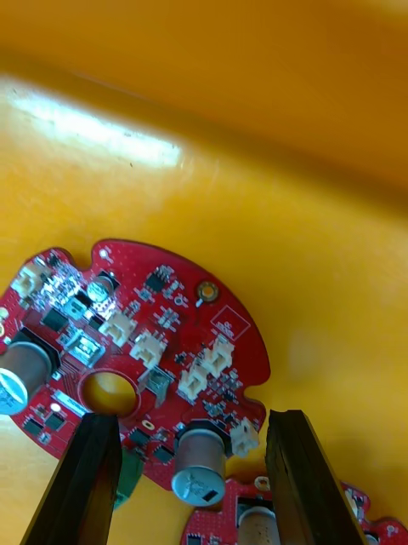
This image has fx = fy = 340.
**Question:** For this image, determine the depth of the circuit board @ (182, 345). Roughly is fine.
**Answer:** 10 cm

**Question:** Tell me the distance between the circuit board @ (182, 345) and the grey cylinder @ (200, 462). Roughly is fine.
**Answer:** 4 cm

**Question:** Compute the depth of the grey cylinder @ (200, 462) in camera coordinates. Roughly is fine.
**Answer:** 10 cm

